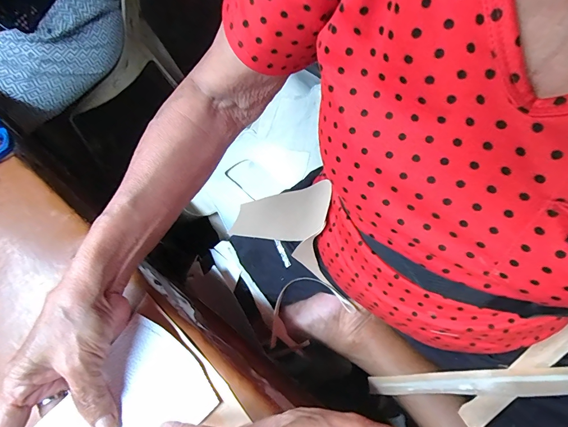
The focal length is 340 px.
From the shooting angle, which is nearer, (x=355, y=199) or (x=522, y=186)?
(x=522, y=186)

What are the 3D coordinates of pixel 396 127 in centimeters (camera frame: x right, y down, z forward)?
(7.1, -5.4, 21.4)

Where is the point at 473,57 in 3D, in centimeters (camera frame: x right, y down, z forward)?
(9.3, -7.7, 16.8)

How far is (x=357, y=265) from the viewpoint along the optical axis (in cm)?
33.6

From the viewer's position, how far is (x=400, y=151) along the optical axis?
215 mm

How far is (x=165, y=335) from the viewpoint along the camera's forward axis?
27.9 cm

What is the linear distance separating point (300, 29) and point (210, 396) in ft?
0.901

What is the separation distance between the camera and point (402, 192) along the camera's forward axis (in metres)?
0.224

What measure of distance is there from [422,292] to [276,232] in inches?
7.65

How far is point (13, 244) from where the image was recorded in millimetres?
338

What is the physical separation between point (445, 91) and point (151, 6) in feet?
4.439

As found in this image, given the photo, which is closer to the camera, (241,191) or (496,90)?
(496,90)

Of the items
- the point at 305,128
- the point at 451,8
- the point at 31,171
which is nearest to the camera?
the point at 451,8

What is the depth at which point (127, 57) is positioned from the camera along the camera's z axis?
0.719 metres

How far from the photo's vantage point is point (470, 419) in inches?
13.49

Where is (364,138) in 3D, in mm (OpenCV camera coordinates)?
(53, -49, 225)

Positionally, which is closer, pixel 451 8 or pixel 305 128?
pixel 451 8

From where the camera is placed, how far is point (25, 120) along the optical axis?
2.010 ft

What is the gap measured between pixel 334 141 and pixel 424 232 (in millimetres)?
88

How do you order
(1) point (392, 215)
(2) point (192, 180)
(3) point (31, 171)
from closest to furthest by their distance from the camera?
(1) point (392, 215), (2) point (192, 180), (3) point (31, 171)

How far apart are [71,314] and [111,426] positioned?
0.279ft

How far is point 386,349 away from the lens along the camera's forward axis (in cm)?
41.1

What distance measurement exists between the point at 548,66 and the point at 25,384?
0.350m
